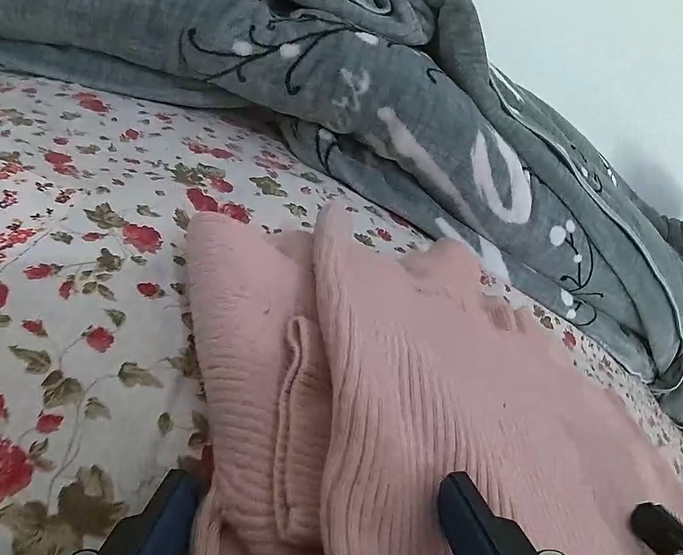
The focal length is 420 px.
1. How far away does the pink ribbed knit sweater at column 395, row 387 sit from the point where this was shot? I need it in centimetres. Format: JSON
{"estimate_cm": 12.3}
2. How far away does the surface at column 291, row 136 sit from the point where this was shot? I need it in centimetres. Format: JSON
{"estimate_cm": 36.2}
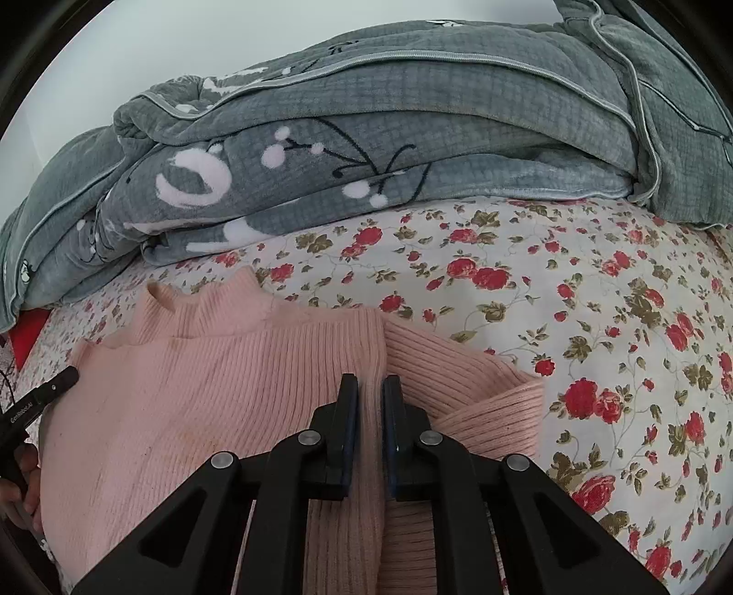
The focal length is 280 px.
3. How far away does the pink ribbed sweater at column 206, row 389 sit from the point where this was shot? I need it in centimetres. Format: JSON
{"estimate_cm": 13.4}
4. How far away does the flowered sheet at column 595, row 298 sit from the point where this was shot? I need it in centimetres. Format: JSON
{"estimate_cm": 13.4}
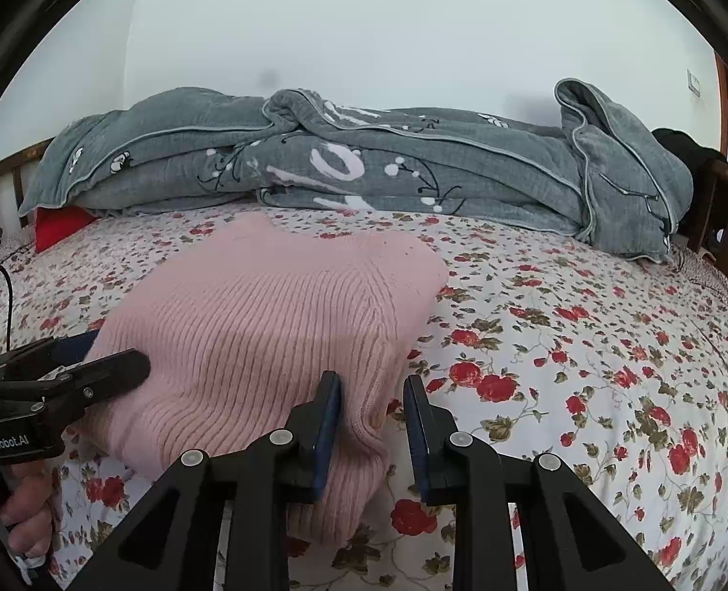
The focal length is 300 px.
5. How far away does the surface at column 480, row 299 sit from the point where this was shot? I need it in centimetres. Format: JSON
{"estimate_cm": 24.1}
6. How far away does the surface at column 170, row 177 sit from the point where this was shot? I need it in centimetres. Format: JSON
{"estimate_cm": 48.3}
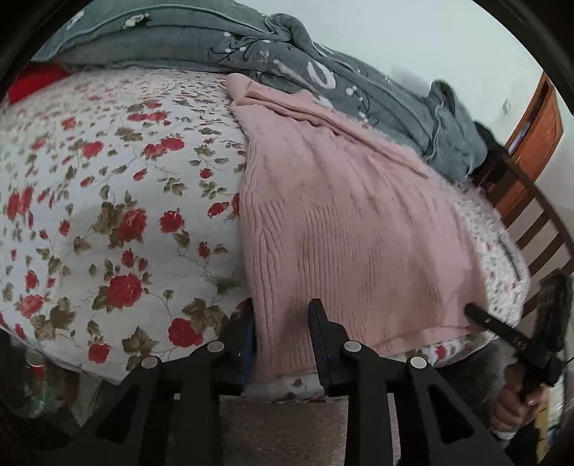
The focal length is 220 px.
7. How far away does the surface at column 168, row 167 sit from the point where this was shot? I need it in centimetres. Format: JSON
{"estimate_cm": 12.6}
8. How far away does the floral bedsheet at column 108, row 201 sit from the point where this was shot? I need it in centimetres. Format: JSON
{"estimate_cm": 9.9}
